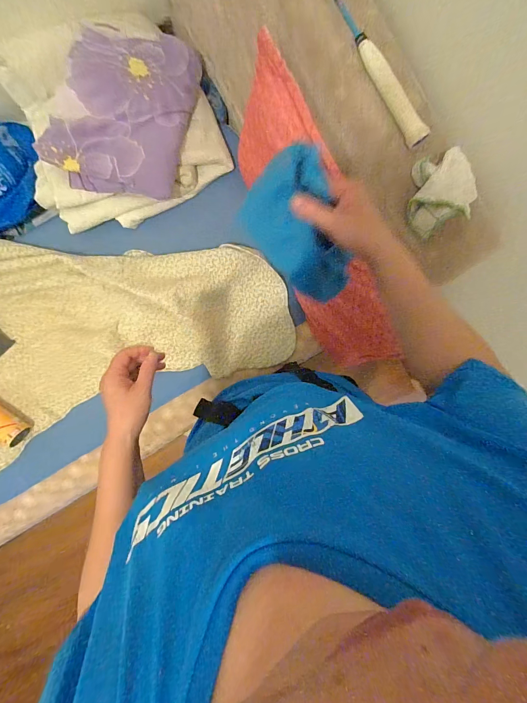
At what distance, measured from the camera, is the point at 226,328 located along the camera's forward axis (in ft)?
2.90

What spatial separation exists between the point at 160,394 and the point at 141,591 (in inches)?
28.74

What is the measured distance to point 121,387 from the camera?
1.282 ft

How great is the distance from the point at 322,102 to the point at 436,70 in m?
0.18

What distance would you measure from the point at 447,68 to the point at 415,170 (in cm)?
15.3

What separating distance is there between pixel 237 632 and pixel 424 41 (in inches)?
31.12

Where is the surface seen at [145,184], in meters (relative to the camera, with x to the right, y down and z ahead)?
(-0.282, -0.400, 0.749)

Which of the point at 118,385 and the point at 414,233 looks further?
the point at 414,233

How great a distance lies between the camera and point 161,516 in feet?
0.85

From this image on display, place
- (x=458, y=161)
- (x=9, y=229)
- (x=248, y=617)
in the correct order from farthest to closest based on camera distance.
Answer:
(x=9, y=229)
(x=458, y=161)
(x=248, y=617)

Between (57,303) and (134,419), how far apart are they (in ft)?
2.25

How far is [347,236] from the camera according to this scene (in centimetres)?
63.2

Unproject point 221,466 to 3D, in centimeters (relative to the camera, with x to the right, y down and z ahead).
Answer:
(-3.8, 10.4, 28.3)

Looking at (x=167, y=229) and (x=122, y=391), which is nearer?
(x=122, y=391)

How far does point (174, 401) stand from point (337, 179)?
0.70m

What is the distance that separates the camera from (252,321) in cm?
89.2

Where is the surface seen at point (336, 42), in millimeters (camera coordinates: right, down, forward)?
(122, -516, 523)

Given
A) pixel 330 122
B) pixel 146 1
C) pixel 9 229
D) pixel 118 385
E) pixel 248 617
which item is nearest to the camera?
pixel 248 617

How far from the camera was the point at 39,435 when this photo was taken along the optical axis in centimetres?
89.6

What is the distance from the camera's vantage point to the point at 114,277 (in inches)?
33.22

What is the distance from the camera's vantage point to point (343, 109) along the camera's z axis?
0.55 meters

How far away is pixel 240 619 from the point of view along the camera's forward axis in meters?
0.16

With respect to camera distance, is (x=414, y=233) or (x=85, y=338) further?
(x=85, y=338)
